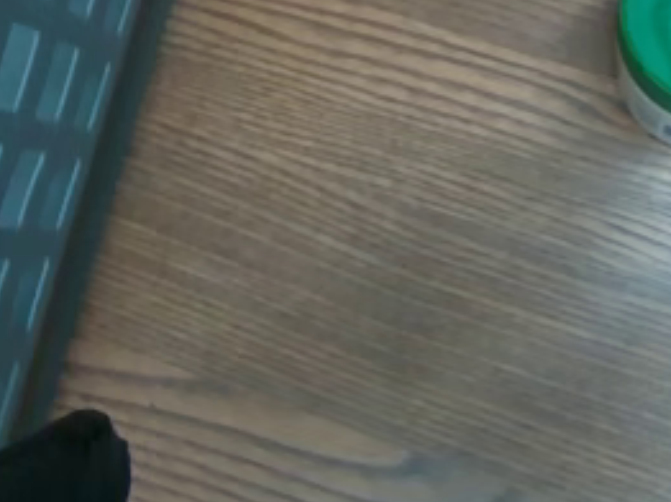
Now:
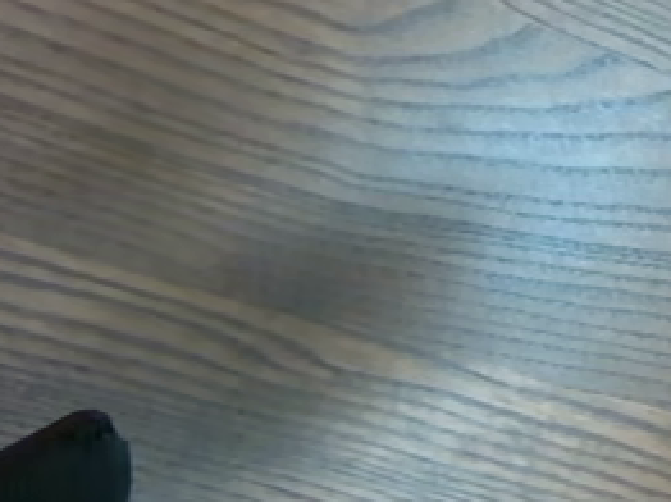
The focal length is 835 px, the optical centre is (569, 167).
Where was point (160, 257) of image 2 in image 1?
[518, 34]
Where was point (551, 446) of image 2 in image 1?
out of view
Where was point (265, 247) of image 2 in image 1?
[597, 25]
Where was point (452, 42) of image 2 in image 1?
out of view
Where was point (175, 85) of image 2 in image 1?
out of view
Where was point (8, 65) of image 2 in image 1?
out of view
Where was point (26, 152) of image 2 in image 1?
out of view
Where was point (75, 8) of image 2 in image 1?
out of view
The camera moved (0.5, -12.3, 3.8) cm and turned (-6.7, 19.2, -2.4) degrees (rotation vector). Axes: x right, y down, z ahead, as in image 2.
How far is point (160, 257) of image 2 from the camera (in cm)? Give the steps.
Match in image 1: (518, 34)
Lens distortion: small
With the camera's turn undone = (518, 34) rotated by (6.7, -19.2, 2.4) degrees = (223, -93)
Shift in y = -93 − 257 = -350 px
Pixels from centre = -93 − 167 = -260 px
Depth = (focal length × move down − pixels from centre × move ahead) ÷ shift = (835 × (-12.3) − (-260) × 3.8) ÷ (-350) = (-10270.5 − (-988)) ÷ (-350) = -9282.5 ÷ (-350) = 26.5 cm
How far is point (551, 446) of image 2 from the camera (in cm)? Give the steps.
Match in image 1: out of view, so can't triangulate
Estimated depth ≈ 29.8 cm
